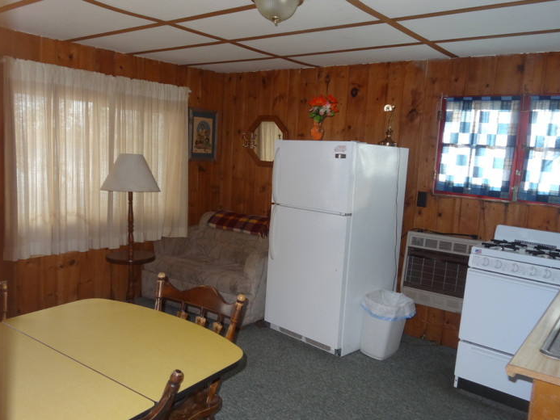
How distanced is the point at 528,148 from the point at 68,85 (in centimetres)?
356

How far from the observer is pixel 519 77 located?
3407 millimetres

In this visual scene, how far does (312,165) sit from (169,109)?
1710 millimetres

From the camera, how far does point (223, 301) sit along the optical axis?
2081 millimetres

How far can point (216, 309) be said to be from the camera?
2075 millimetres

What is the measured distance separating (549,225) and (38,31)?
3.99 metres

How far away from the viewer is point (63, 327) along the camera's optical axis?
76.0 inches

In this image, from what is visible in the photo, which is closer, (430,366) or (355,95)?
(430,366)

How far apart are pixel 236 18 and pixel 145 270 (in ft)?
8.46

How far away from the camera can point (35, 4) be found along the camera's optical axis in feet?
8.89

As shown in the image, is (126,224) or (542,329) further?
(126,224)

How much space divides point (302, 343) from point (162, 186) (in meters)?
2.02

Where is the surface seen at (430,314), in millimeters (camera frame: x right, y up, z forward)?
(1258, -876, 3899)

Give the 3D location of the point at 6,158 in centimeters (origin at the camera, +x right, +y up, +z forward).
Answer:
(-203, 38, 342)

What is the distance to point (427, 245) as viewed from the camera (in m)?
3.72

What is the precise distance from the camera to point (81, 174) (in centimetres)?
386

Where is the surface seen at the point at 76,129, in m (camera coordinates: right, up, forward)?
(-1.67, 0.66, 3.79)

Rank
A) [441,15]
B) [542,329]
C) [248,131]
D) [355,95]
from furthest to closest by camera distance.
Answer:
[248,131] → [355,95] → [441,15] → [542,329]

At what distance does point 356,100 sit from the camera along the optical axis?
421 cm

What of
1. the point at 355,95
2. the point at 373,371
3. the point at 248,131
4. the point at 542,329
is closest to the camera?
the point at 542,329

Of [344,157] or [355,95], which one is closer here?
[344,157]

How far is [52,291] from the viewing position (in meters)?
3.88

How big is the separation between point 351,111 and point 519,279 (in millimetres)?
2116
